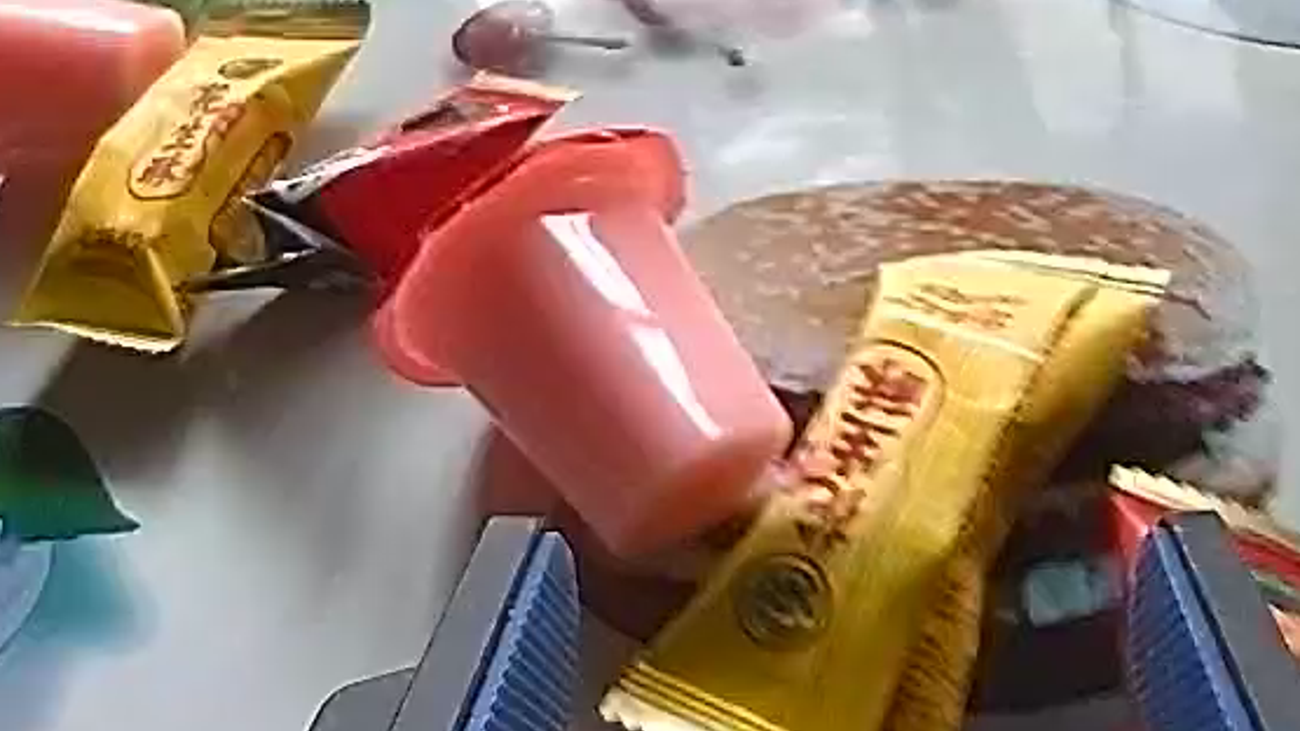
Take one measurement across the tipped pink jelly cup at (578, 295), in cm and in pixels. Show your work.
Real size ≈ 4.9 cm
Edges: (467, 199), (777, 468)
Size in the image = √((777 − 467)² + (468 − 199)²) = 410 px
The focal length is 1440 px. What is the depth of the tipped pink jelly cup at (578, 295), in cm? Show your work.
Depth = focal length × real size ÷ size in the image = 1440 × 4.9 ÷ 410 = 17.2 cm
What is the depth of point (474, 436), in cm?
19.7
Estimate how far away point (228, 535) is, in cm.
19.1
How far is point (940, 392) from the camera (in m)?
0.167
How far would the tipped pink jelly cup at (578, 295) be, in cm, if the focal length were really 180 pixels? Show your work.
Depth = focal length × real size ÷ size in the image = 180 × 4.9 ÷ 410 = 2.2 cm
